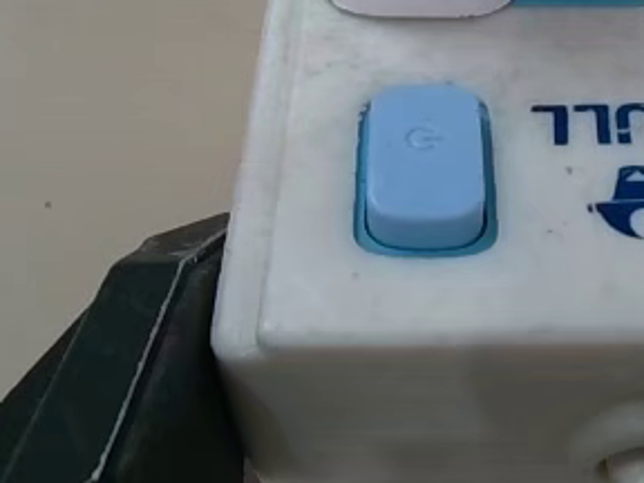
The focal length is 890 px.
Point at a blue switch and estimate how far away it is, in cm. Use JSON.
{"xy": [423, 166], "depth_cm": 7.7}
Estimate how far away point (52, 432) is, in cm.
6.1
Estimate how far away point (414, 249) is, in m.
0.08
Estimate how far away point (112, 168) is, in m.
0.13
